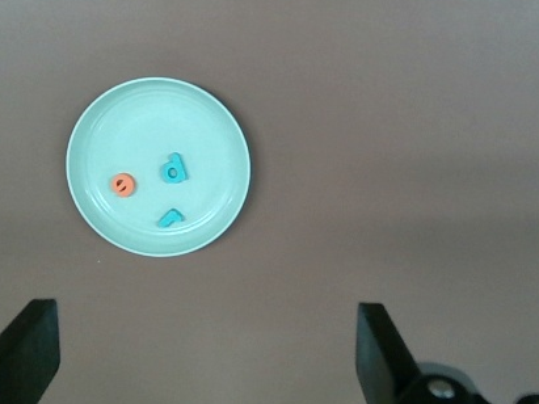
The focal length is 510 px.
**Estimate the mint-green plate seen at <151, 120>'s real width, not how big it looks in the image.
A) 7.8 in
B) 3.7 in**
A) 7.8 in

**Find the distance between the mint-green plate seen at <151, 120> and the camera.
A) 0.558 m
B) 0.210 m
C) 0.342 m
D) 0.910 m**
A) 0.558 m

